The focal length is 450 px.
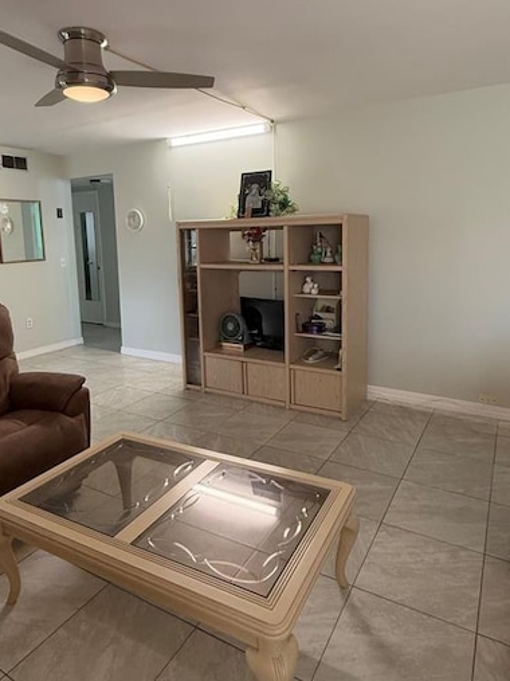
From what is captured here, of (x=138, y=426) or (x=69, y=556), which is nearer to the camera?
(x=69, y=556)

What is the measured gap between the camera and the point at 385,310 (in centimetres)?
373

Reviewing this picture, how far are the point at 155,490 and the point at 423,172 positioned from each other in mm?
2934

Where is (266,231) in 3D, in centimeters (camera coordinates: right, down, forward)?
(10, -100, 394)

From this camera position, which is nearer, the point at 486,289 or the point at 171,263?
the point at 486,289

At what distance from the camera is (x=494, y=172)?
3.10 m

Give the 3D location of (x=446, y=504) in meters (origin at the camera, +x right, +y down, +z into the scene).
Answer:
(1.01, 0.84, 2.47)

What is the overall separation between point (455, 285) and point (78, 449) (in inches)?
112

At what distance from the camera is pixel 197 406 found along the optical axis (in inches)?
152

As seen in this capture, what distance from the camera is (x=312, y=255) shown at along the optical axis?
11.8ft

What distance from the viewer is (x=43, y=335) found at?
5559 mm

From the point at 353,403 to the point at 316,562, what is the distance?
2283 mm

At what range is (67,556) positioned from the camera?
1560 mm

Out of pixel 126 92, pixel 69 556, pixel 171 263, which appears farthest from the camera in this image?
pixel 171 263

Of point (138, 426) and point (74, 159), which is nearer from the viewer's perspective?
point (138, 426)

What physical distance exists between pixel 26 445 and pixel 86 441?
40 cm

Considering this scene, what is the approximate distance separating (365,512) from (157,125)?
3.50 m

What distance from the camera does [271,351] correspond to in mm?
4041

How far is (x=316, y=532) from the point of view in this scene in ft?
5.14

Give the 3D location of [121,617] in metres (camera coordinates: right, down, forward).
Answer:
(-0.51, 1.04, 1.83)

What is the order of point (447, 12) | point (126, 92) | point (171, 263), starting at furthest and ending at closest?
point (171, 263) > point (126, 92) > point (447, 12)

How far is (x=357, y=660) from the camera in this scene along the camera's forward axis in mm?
1656

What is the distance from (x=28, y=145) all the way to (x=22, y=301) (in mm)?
1777
